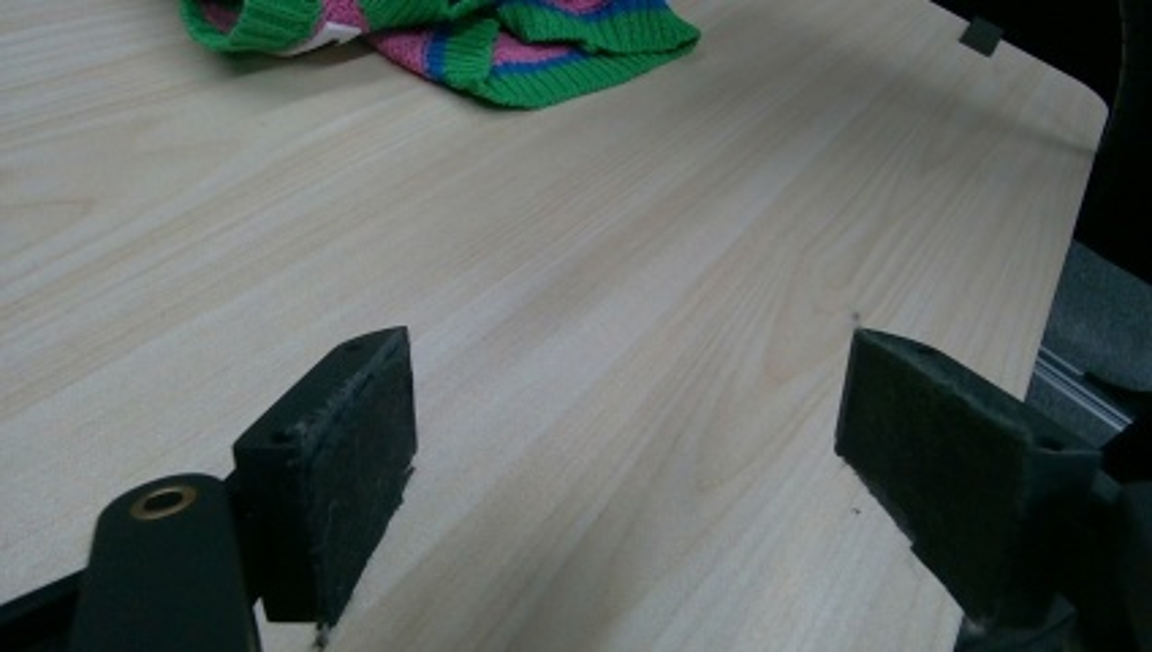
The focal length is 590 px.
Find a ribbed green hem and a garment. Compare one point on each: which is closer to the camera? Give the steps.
Ribbed green hem: pixel (273, 25), depth ≈ 18.6 cm
Garment: pixel (525, 52), depth ≈ 23.6 cm
Depths: 18.6 < 23.6
Closer to the camera: ribbed green hem
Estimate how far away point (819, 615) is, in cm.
13.8
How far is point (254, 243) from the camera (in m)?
0.16
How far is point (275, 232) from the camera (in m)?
0.17
